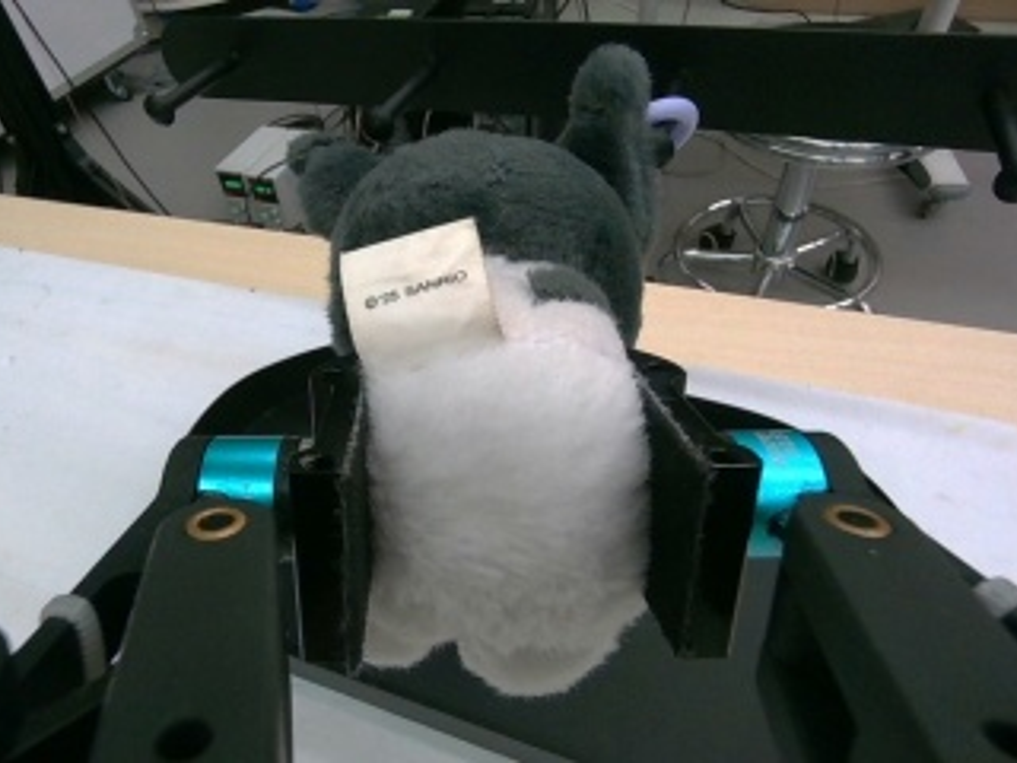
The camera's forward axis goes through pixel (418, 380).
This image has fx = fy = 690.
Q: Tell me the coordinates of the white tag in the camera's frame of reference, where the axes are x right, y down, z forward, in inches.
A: (0.0, -0.5, 3.7)
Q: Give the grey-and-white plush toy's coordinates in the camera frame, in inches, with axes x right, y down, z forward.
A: (0.4, 0.4, 3.4)
